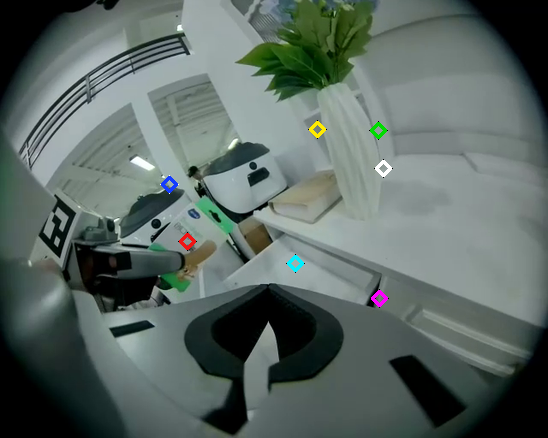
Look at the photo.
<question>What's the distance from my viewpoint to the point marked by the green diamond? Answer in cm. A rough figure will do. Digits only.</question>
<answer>27</answer>
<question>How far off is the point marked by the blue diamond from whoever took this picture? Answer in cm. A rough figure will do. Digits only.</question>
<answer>109</answer>
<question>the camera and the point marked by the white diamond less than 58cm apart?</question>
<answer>yes</answer>
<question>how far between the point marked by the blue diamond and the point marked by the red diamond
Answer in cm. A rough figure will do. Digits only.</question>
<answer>140</answer>
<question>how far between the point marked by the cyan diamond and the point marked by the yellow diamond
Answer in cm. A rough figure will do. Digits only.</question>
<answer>57</answer>
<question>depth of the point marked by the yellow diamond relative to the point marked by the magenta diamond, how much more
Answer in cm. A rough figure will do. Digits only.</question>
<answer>34</answer>
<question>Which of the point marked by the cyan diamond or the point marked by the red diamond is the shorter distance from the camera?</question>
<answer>point marked by the red diamond</answer>
